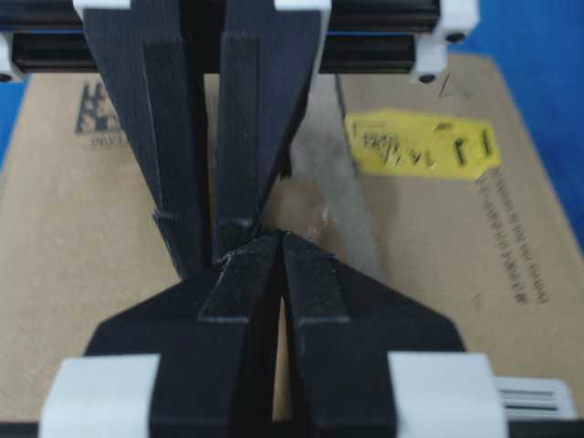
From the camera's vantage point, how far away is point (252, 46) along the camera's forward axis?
0.422 ft

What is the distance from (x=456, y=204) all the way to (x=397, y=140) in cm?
3.4

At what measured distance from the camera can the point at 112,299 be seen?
188 millimetres

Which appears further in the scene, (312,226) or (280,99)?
(312,226)

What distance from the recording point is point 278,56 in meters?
0.129

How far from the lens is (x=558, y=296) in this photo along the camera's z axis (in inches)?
7.73

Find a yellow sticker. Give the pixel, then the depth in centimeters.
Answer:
(420, 151), 23.0 centimeters

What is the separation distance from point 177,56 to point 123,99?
16mm

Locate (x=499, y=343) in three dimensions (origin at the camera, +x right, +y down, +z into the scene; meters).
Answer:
(0.065, 0.036, 0.182)

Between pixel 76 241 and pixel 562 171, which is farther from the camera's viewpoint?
pixel 562 171

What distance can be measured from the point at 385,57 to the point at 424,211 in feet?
0.229

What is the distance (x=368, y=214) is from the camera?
20.5cm

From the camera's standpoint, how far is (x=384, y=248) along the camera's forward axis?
0.654ft

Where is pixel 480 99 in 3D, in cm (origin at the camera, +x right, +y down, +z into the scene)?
(8.4, -5.5, 25.8)

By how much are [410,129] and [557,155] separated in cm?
20.3

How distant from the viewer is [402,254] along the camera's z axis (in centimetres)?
19.9

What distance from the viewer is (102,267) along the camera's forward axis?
0.640 feet

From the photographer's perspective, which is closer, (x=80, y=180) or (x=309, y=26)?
(x=309, y=26)
